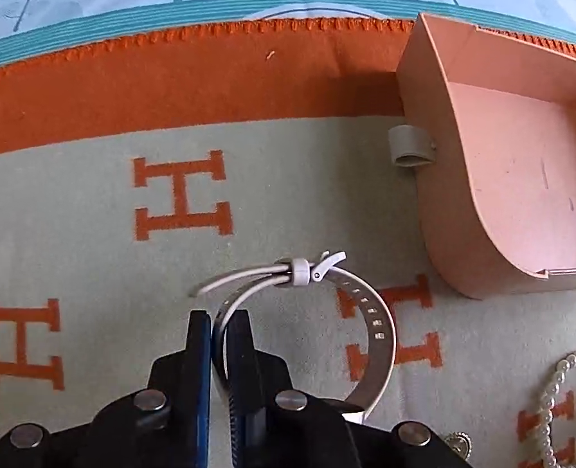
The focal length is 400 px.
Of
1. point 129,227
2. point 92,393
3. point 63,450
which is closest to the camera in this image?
point 63,450

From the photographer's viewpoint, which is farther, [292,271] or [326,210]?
[326,210]

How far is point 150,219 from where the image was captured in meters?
0.178

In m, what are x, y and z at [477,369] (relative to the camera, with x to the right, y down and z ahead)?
(0.095, 0.065, 0.170)

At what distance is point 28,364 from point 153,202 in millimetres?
102

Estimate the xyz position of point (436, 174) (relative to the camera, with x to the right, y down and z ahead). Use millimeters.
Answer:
(69, -26, 170)

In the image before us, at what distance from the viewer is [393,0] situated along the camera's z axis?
9.53 inches

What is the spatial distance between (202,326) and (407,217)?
121mm

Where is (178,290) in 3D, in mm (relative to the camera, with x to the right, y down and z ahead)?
(-48, 25, 170)

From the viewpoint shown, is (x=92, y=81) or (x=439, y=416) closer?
(x=439, y=416)

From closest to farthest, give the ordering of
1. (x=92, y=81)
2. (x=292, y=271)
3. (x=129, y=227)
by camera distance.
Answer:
(x=292, y=271)
(x=129, y=227)
(x=92, y=81)

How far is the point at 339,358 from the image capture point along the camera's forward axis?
16.7cm

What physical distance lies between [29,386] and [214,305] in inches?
3.90

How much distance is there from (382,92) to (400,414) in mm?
167

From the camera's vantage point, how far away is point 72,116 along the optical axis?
19.2 cm

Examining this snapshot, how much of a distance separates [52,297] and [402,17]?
275 mm

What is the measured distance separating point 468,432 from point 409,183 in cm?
12.7

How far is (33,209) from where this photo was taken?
6.85 inches

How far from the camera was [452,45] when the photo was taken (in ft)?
0.615

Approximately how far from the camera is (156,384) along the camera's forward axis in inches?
3.45

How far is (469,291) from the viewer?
17.3 centimetres

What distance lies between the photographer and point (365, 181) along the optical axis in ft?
0.634

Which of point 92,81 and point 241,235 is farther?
point 92,81
